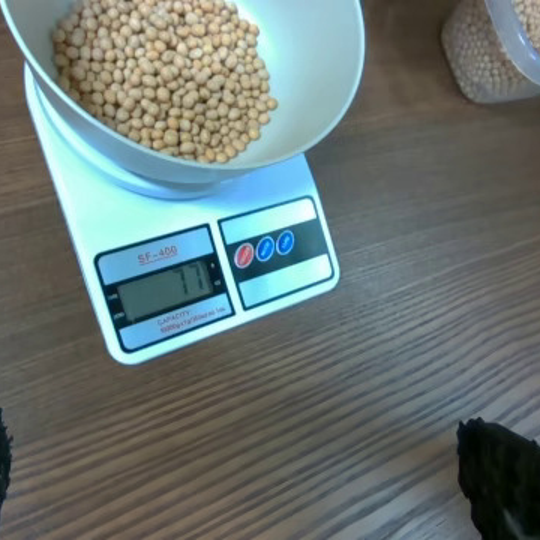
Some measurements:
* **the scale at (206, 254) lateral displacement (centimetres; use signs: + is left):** +2.3
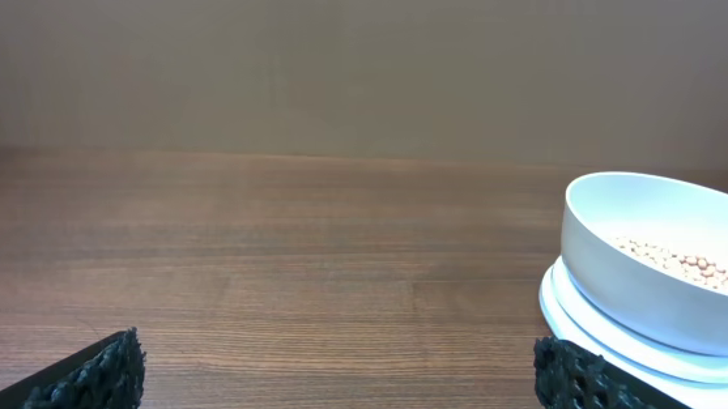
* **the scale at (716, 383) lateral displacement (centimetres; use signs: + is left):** -23.4
